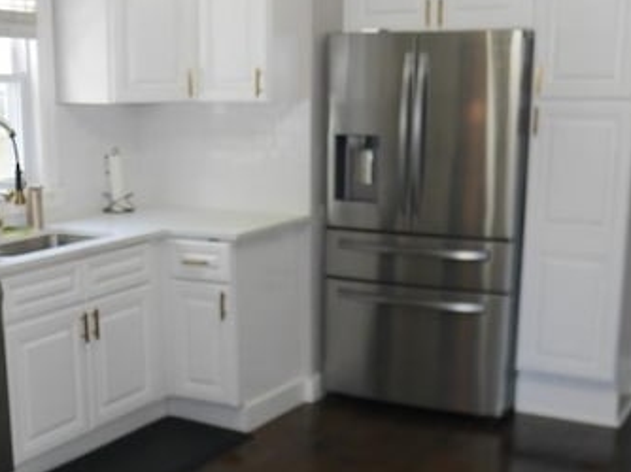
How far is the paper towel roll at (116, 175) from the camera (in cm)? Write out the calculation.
Edge pixels: (112, 148), (118, 201)
True size ≈ 26.3 cm
Apparent size = √((118 − 112)² + (201 − 148)²) = 53 px
Focal length ≈ 990 px
Depth = focal length × true size / apparent size = 990 × 26.3 / 53 = 491.3 cm
